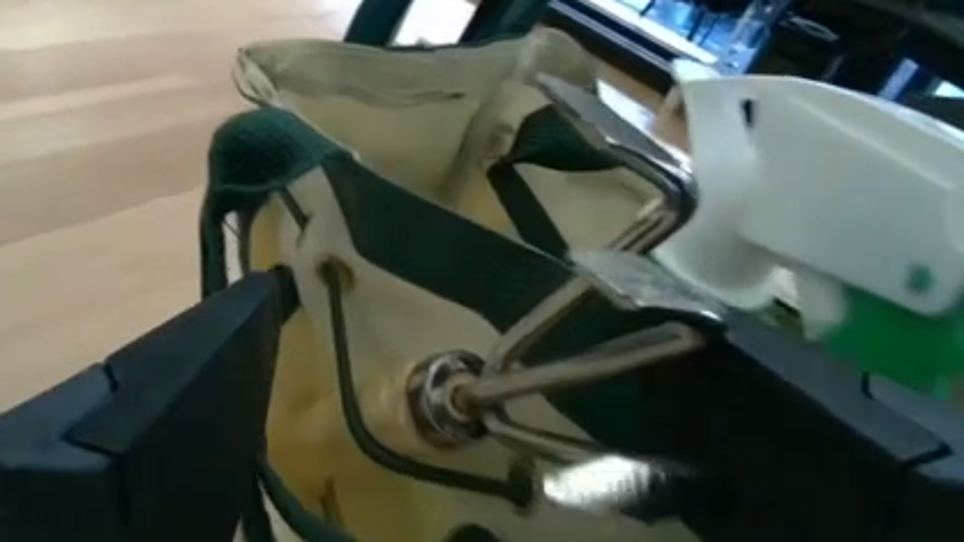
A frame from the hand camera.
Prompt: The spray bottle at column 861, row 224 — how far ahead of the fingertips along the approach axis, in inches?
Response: approx. 0.4 inches

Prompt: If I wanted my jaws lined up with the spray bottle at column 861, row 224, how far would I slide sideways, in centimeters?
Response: 6.4 centimeters to the right

